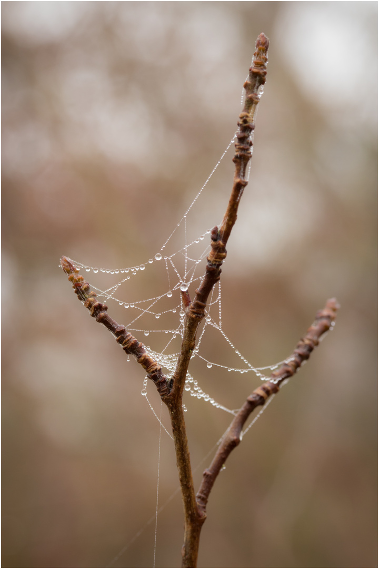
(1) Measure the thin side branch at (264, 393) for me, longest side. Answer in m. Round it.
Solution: I'd put the thin side branch at (264, 393) at 0.06 metres.
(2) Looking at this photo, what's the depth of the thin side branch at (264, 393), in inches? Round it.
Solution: Close to 4 inches.
